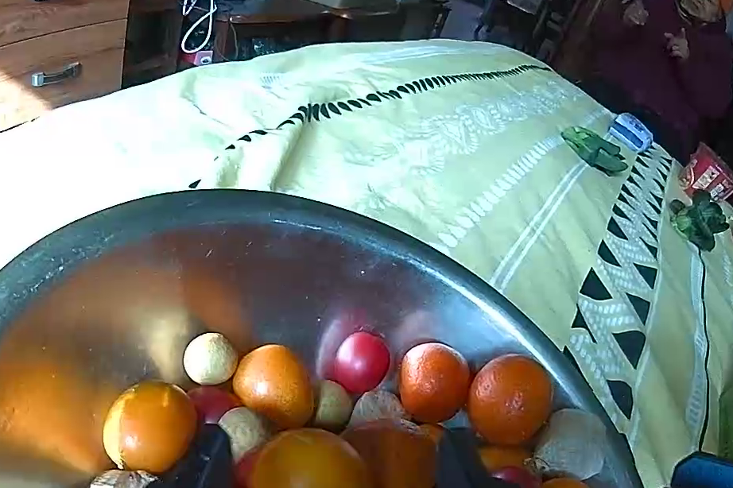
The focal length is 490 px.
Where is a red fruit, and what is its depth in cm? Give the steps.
Position in the image: (361, 362)
Edges: (348, 391), (374, 335)
Size in the image = √((374 − 348)² + (391 − 335)²) = 62 px
Real size ≈ 3.0 cm
Distance = focal length × real size ÷ size in the image = 490 × 3.0 ÷ 62 = 23.7 cm
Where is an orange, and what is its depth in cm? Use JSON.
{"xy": [510, 392], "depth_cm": 20.6}
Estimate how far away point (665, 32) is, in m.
1.06
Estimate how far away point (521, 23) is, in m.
3.57
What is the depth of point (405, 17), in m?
1.74
